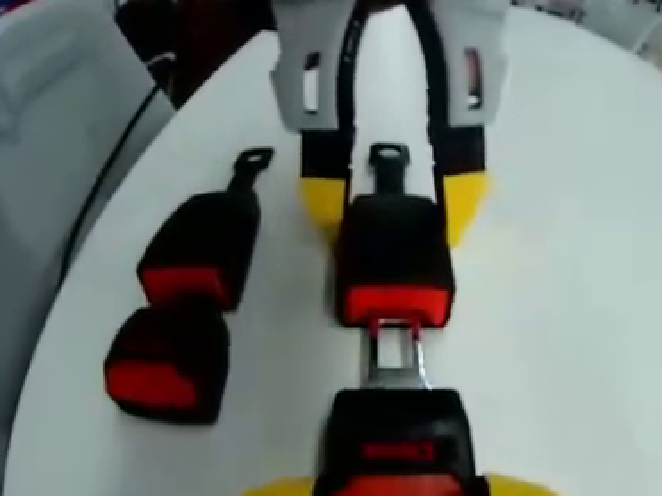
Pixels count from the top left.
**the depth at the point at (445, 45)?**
Approx. 0.130 m

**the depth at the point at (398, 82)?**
Approx. 0.396 m

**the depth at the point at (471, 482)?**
Approx. 0.094 m

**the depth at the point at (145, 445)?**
Approx. 0.133 m

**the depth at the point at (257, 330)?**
Approx. 0.172 m

